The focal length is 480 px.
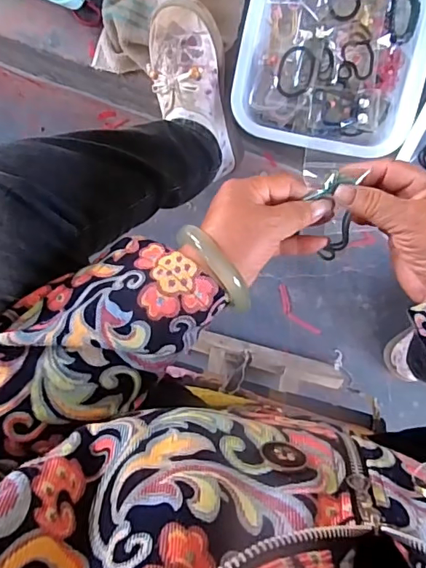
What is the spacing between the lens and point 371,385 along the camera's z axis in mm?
823

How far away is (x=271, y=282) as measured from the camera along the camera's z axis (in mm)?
821

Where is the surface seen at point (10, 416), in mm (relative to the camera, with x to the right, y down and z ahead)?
(-122, 79, 294)

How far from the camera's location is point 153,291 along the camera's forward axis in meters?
0.317

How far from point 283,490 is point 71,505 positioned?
0.320 feet

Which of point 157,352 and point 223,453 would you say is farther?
point 157,352

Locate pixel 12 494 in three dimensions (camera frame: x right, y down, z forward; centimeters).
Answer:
(-8.2, 8.5, 20.2)

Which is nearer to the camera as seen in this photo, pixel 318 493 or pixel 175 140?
pixel 318 493

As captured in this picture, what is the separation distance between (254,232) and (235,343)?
498mm

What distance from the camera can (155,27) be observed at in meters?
0.555

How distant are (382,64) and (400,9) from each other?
0.231 ft

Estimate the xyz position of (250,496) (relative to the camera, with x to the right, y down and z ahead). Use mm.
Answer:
(17, 98, 233)

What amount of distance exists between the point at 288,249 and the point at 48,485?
237 millimetres

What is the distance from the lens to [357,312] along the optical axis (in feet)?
2.708

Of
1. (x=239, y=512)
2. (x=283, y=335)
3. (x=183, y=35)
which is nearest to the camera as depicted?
(x=239, y=512)

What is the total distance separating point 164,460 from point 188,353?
0.604 meters

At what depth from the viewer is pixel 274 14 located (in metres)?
0.569

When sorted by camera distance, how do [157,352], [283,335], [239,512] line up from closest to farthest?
[239,512] → [157,352] → [283,335]

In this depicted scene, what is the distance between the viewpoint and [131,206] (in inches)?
18.52

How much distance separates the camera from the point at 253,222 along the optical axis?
32.6 cm

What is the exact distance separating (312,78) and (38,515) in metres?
0.527

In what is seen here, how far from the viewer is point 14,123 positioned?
851mm
